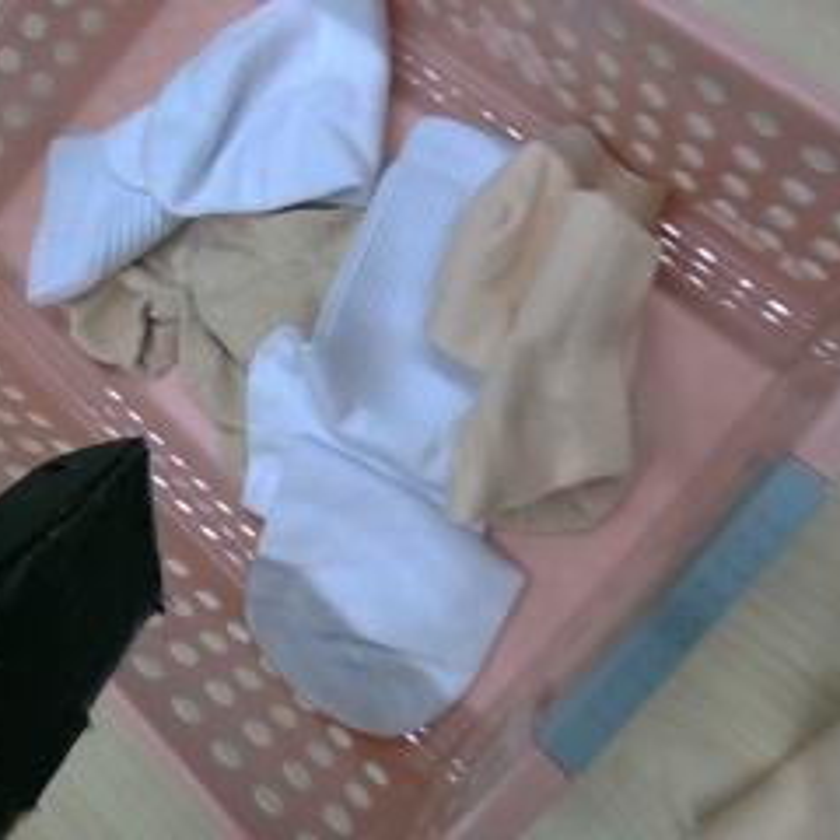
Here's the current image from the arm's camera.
Operator: Test: the white sock at x=383, y=593 width greater than 4.9 centimeters? (yes/no)
Robot: Yes.
Operator: Tell me the distance from the viewpoint to the white sock at x=383, y=593. Give it in centimeters. Leave out the unit.
Robot: 23.9
Operator: how long is the beige cloth at x=554, y=253
Give it in centimeters. Leave out the unit.
Robot: 12.1
Operator: How wide does the hand have to open to take the beige cloth at x=554, y=253 (centimeters)? Leave out the unit.
Robot: 5.9
